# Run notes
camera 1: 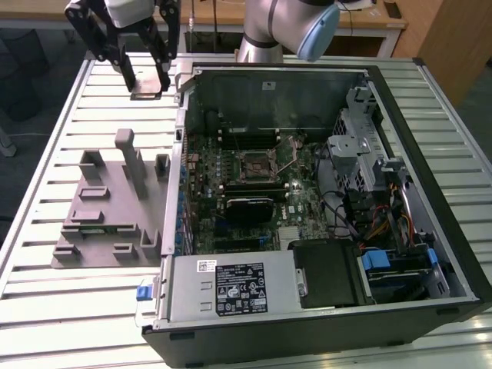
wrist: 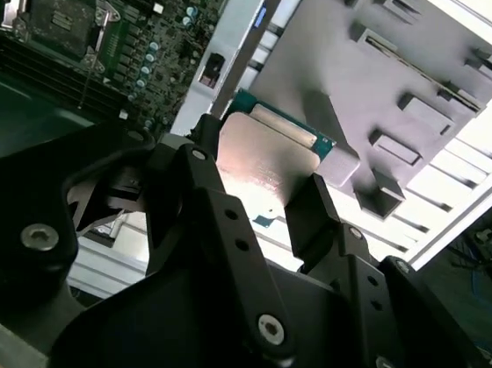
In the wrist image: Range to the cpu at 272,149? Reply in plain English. The z-distance from the camera to the cpu at 272,149 is 14 cm.
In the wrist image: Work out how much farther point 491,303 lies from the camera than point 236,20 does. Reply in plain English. Point 491,303 is farther from the camera than point 236,20 by 149 cm.
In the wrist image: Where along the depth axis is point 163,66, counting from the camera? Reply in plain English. From the look of it, point 163,66 is 35 cm from the camera.
